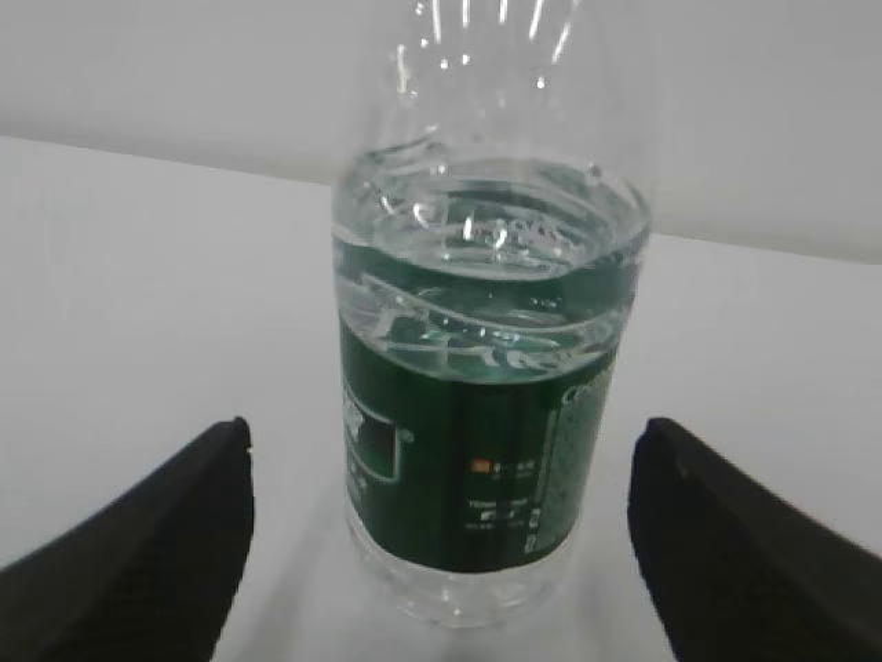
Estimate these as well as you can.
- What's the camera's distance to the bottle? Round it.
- 11 centimeters.
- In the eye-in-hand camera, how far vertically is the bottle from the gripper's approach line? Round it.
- Up: 3 centimeters.
